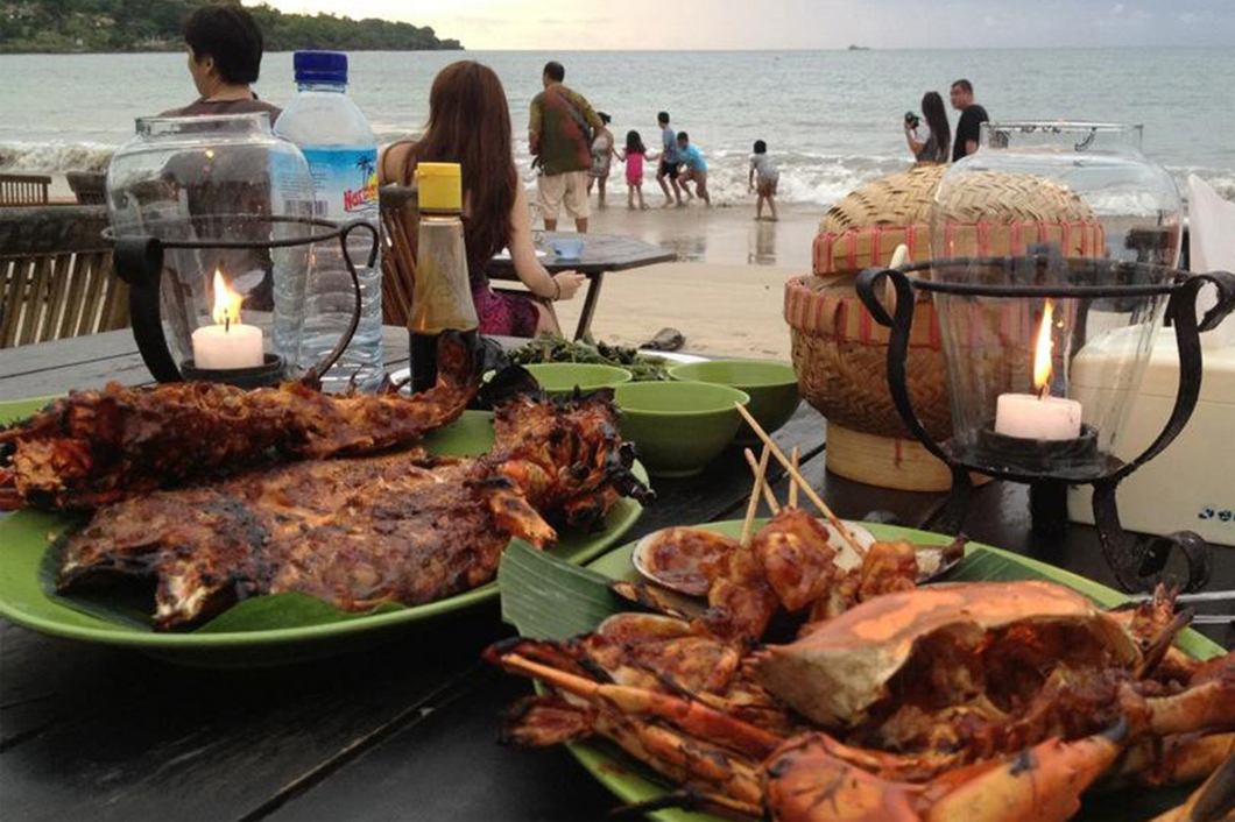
(1) what is distance of pixel (788, 703) to the camera
(Unit: cm) A rough figure will do. Don't use digits.
Solution: Seventy-six centimetres.
(2) I want to know how far the bamboo skewer seen at (799, 481) is from the camera. (Unit: cm) A rough figure will do. Don't use digits.
Solution: Ninety-five centimetres.
(3) Could you figure out which of the black metal lantern stand seen at (149, 282) and pixel (858, 680) is farther away?
Solution: The black metal lantern stand seen at (149, 282).
(4) The sauce bottle seen at (439, 269) from the bamboo skewer seen at (799, 481), distance in cm? A rough figure will do. Don't use digits.
Solution: Thirty-seven centimetres.
(5) Say the depth of the sauce bottle seen at (439, 269). (Unit: cm) A rough figure will do. Don't use digits.
Solution: One hundred twenty centimetres.
(6) Tell me: the woven bamboo basket seen at (863, 344) or pixel (303, 602), which is nearer the camera?
Solution: Pixel (303, 602).
